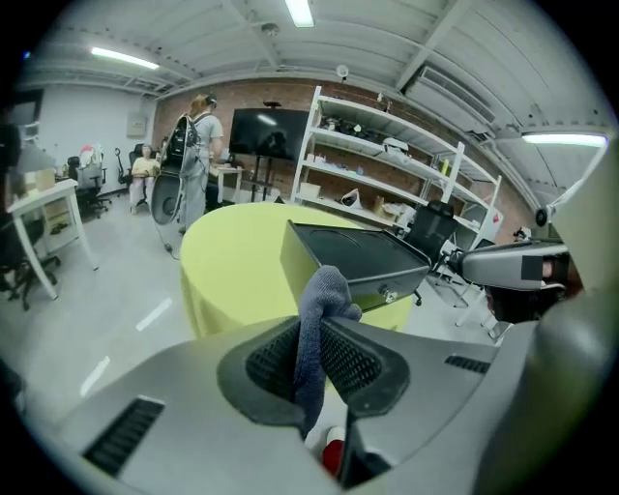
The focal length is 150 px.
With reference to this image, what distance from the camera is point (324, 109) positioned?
65.38 inches

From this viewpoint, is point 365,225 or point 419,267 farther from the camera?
point 365,225

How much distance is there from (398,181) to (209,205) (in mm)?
3188

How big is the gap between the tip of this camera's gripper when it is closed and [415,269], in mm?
197

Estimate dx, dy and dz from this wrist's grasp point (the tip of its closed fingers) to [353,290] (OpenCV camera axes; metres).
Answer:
(0.042, -0.001, 0.051)

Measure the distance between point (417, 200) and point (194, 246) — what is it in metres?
2.241

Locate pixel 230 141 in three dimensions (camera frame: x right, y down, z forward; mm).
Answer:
(-1267, -1666, 1892)

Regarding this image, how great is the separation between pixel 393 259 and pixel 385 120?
222.7cm

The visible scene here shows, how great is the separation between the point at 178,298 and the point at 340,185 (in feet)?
8.518

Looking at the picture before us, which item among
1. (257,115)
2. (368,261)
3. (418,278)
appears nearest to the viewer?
(368,261)

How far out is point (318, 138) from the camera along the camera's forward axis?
1.906 metres

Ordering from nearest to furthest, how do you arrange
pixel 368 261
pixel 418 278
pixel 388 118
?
pixel 368 261 → pixel 418 278 → pixel 388 118

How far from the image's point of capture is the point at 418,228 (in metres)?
1.606

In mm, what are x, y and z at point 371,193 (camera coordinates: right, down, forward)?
(1065, -887, 2330)

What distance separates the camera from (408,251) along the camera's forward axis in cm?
27.1

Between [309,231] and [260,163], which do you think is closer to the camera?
[309,231]

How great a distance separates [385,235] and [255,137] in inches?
94.85

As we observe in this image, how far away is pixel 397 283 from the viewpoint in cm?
20.1

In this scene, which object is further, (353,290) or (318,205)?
(318,205)

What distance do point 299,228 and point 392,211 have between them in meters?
1.935

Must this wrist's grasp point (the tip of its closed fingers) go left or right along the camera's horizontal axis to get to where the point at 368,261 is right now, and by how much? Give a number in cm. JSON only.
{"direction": "right", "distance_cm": 7.6}

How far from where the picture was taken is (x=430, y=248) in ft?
4.857

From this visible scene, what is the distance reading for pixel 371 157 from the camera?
2.035 metres

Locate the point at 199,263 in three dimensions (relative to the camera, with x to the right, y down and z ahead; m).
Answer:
(-0.185, 0.031, 0.213)

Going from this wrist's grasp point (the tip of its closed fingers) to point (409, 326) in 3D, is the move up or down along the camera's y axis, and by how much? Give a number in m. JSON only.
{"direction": "down", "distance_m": 0.698}

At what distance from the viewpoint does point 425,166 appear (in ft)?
4.771

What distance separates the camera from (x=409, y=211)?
1.771 m
